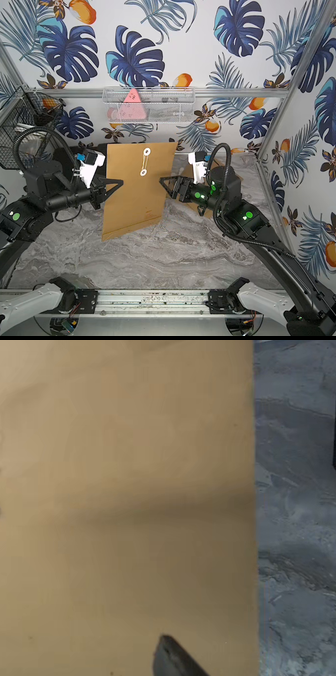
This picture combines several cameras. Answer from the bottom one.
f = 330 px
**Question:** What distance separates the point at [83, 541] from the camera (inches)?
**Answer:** Roughly 6.0 in.

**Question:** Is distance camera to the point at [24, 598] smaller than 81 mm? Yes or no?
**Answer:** no

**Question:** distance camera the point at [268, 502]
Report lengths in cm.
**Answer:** 52.4 cm, roughly.

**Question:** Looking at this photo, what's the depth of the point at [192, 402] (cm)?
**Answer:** I'd estimate 11.7 cm.

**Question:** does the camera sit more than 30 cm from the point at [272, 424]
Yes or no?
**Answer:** yes

